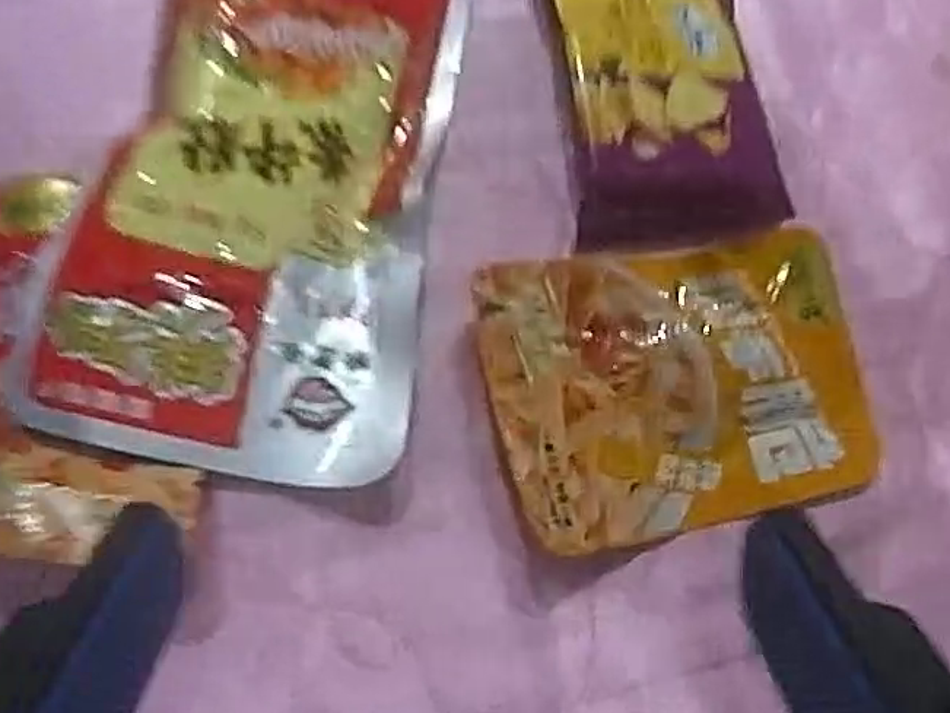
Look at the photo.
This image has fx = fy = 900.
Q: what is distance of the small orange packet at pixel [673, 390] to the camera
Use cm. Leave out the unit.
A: 19.1
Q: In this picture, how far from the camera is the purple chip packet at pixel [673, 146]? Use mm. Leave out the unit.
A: 205
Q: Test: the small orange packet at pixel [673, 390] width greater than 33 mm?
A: yes
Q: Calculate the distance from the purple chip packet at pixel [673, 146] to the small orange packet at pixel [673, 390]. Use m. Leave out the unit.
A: 0.057
